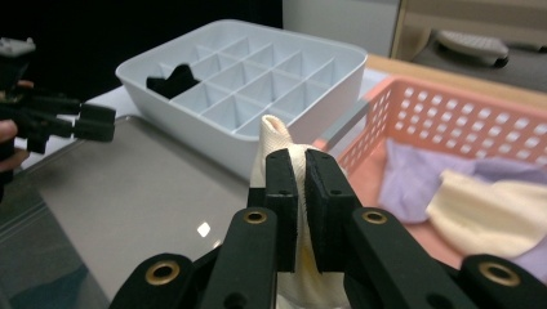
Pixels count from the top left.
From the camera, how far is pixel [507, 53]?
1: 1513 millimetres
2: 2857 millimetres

1: 1513 millimetres

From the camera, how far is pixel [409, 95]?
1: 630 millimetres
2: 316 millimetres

2: 316 millimetres

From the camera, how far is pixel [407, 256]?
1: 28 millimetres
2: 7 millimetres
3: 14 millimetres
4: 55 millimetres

4: 55 millimetres

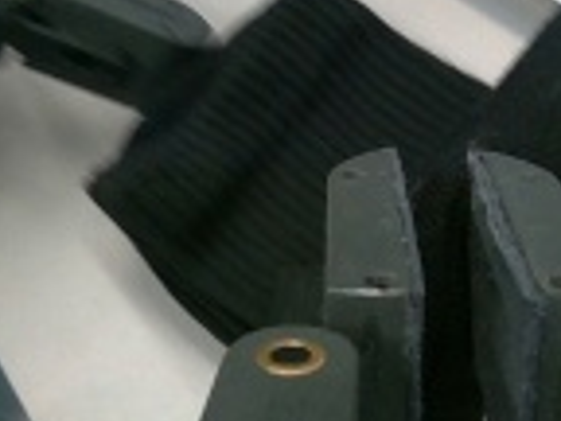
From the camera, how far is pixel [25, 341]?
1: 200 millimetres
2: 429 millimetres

1: 200 millimetres

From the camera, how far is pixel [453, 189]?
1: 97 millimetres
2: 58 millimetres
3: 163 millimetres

1: 97 millimetres

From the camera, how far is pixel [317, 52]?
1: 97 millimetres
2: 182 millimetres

2: 182 millimetres

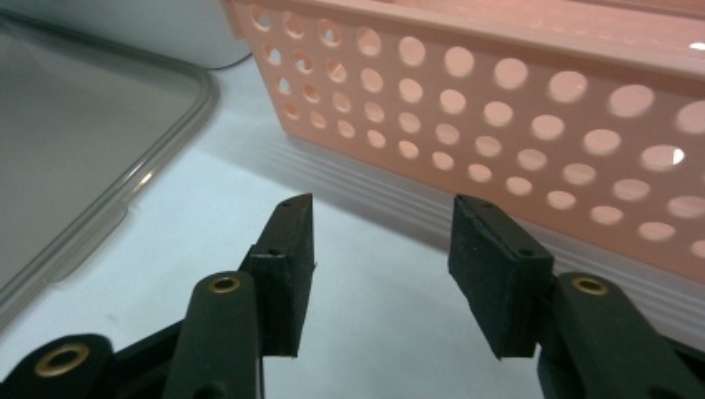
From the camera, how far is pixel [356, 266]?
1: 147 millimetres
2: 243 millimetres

1: 147 millimetres

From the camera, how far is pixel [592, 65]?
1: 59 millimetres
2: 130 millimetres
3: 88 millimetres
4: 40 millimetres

3: 88 millimetres

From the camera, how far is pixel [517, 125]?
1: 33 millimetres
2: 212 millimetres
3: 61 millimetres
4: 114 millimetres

4: 114 millimetres

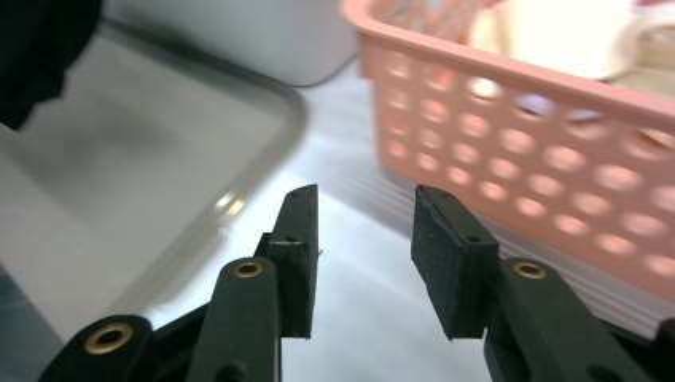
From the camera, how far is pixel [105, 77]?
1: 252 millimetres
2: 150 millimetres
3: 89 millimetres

1: 252 millimetres

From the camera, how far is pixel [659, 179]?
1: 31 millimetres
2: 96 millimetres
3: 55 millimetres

2: 96 millimetres

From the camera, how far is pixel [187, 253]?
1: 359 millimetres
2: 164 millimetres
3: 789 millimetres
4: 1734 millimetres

2: 164 millimetres

